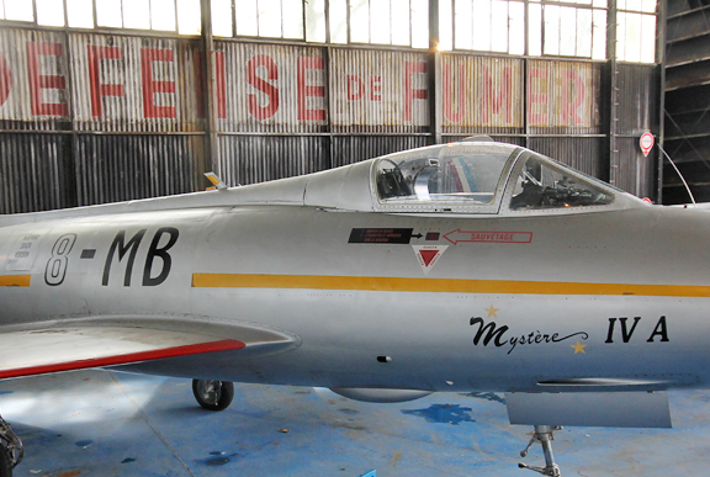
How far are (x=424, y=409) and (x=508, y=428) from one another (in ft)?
3.96

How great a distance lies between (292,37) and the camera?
16436 millimetres

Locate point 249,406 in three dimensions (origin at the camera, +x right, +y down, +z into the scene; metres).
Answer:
(-1.48, 2.35, 8.49)

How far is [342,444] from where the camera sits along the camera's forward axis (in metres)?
6.90

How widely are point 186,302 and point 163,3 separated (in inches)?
475

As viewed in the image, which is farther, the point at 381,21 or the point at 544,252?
the point at 381,21

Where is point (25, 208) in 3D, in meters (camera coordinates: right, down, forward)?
(-7.22, -0.65, 13.29)

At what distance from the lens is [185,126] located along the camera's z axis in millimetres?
15007

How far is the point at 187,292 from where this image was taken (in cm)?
492

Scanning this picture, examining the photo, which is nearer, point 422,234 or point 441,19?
point 422,234

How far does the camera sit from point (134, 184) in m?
14.4

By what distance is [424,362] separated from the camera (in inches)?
167

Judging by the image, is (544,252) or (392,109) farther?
(392,109)

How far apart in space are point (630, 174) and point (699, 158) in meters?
4.36

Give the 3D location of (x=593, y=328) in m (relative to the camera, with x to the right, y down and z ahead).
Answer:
(1.41, 0.55, 3.88)

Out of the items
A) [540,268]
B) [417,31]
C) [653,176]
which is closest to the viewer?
[540,268]

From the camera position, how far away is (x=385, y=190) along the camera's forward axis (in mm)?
4862

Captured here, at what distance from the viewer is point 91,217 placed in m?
6.36

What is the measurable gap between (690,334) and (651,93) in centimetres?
2051

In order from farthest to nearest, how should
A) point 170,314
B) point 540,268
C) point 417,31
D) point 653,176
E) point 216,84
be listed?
point 653,176
point 417,31
point 216,84
point 170,314
point 540,268

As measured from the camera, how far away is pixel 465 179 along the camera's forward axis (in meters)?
4.65

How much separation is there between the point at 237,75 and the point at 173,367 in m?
11.6

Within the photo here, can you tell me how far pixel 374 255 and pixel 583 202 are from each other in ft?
4.68
